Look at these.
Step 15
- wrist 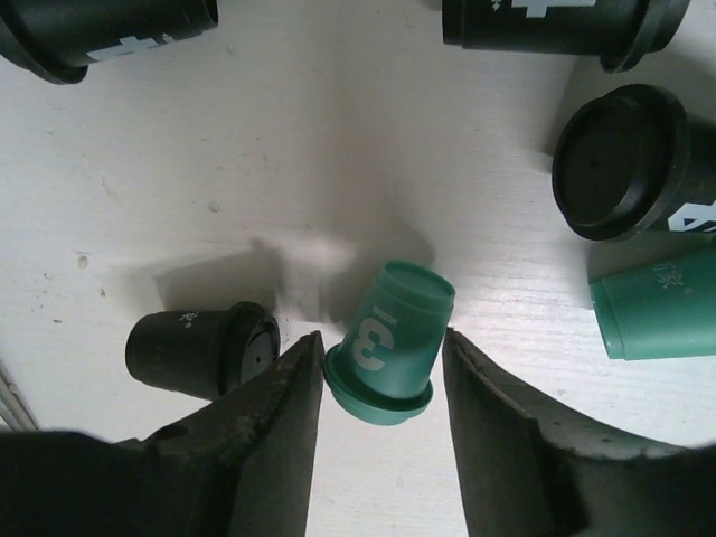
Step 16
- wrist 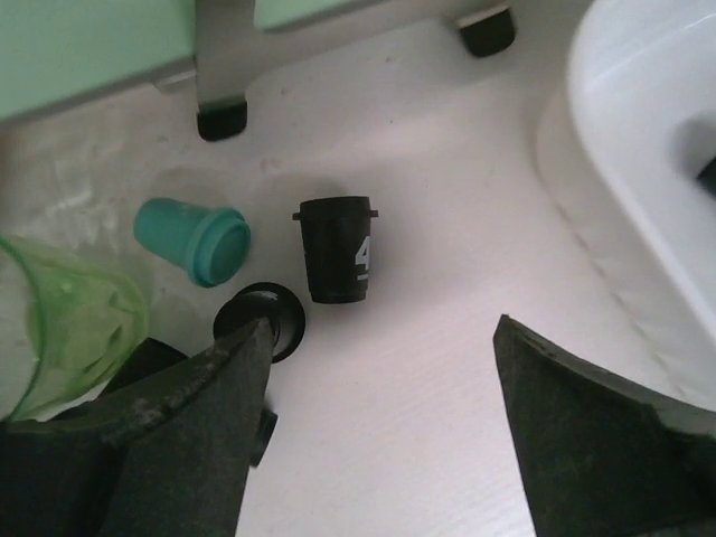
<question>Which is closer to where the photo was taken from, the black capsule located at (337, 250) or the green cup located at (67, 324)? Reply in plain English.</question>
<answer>Between the black capsule located at (337, 250) and the green cup located at (67, 324), the one that comes first in depth is the green cup.</answer>
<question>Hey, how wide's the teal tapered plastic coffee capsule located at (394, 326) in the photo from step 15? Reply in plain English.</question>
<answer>The physical width of the teal tapered plastic coffee capsule located at (394, 326) in the photo from step 15 comes out to 27 mm.</answer>
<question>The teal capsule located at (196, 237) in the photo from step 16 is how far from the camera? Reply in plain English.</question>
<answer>Seen from the camera, the teal capsule located at (196, 237) in the photo from step 16 lies at a depth of 173 mm.</answer>
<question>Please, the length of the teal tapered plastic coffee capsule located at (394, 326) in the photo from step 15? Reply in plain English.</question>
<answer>From one end to the other, the teal tapered plastic coffee capsule located at (394, 326) in the photo from step 15 is roughly 49 mm.</answer>
